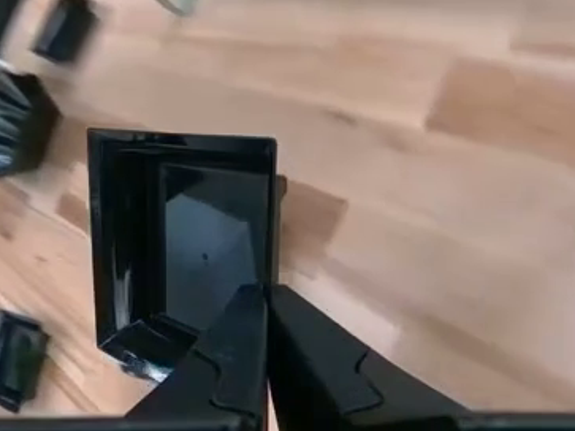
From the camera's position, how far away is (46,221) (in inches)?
15.12

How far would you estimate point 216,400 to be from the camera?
0.197 ft

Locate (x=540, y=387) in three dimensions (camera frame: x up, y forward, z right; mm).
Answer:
(-64, 202, 92)

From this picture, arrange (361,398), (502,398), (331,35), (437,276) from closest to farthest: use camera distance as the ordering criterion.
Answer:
(361,398) → (502,398) → (437,276) → (331,35)

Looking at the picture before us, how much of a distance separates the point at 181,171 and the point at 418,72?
0.573ft

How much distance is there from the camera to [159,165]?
0.128 meters

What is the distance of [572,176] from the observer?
0.711ft

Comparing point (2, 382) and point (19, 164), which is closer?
point (2, 382)

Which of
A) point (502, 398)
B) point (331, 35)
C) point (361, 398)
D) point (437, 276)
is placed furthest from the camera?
point (331, 35)

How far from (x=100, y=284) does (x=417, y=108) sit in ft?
0.590

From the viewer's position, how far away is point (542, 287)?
211 mm

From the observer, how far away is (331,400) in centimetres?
6.3

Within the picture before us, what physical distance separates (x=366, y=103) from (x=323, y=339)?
0.210 m

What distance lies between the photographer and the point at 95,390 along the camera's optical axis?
310mm

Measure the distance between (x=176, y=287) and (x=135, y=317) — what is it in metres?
0.015

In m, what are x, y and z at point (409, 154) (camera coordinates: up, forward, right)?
(0.029, 0.253, 0.056)

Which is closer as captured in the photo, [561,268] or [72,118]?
[561,268]

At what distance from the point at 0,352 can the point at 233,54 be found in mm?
263

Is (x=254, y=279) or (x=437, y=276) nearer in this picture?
(x=254, y=279)

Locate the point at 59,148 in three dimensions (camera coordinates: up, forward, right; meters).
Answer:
(0.055, 0.402, -0.187)

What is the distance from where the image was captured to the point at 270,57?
313mm

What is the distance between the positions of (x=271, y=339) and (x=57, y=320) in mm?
307

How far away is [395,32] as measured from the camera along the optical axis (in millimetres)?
274
